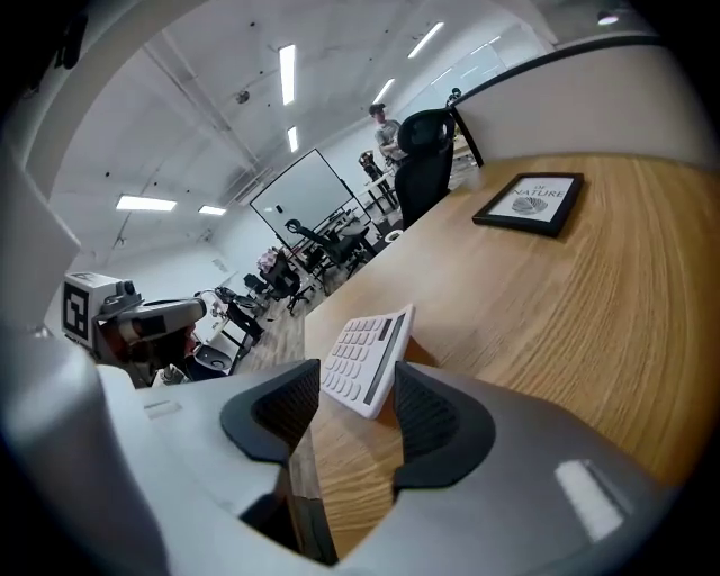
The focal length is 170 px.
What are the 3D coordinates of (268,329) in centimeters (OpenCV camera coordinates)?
(-188.3, 93.4, 322.7)

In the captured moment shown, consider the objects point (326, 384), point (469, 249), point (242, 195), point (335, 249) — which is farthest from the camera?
point (242, 195)

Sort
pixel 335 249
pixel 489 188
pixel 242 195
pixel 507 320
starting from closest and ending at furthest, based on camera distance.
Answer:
pixel 507 320 → pixel 489 188 → pixel 335 249 → pixel 242 195

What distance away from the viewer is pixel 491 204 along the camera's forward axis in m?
0.261

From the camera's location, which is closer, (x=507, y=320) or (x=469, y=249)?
(x=507, y=320)

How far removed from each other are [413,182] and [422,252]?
451 mm

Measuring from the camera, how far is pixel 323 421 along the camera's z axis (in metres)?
0.188

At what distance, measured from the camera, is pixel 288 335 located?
239.8 cm

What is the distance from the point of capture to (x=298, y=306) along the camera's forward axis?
3.002 metres

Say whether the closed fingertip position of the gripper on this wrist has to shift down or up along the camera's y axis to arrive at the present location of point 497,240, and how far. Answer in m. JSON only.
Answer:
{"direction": "up", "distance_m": 0.121}

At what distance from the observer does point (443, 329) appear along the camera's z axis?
0.601ft

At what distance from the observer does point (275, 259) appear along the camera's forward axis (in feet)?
7.314

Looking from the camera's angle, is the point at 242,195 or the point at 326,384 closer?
the point at 326,384

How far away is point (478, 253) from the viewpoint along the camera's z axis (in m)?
0.223

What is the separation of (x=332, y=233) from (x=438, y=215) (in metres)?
2.159

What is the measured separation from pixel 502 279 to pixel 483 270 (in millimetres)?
32

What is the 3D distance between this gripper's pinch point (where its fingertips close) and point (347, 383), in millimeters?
97

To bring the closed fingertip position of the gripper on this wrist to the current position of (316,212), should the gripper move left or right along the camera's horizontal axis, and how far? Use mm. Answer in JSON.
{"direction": "left", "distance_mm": 593}

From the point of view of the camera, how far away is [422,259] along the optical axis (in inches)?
12.18

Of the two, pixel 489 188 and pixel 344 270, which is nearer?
pixel 489 188

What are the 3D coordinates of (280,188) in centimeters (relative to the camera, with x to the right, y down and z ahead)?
(-107.2, -131.6, 202.8)

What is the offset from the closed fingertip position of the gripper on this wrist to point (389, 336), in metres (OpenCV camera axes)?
(0.042, 0.007, 0.079)

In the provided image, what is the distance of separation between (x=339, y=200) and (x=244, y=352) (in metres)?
3.468

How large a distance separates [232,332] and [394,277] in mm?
4523

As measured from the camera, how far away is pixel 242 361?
289.5cm

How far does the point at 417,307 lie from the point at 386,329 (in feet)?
0.211

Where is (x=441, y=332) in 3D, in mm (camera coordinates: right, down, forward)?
(96, 56, 182)
